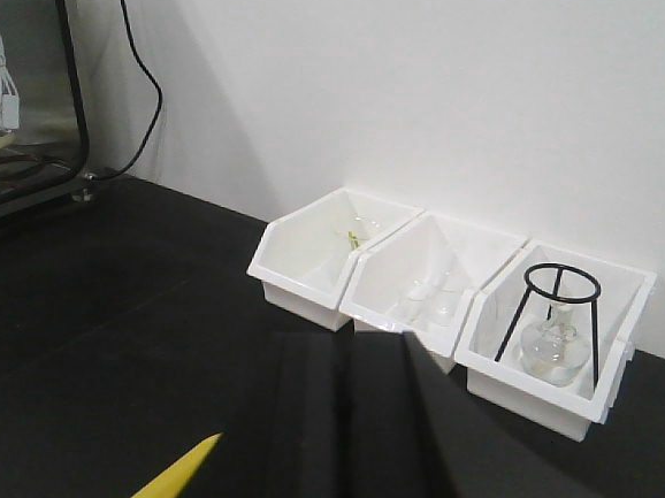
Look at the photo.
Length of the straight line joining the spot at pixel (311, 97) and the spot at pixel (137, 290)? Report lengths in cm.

39.9

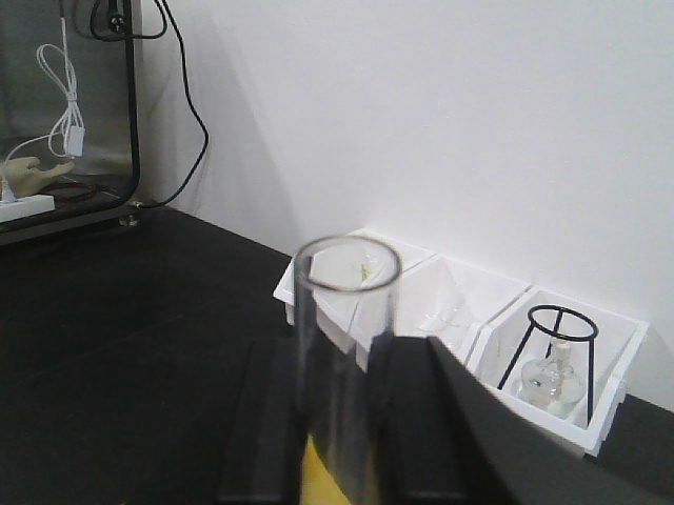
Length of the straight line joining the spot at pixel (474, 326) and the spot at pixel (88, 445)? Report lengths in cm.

45.8

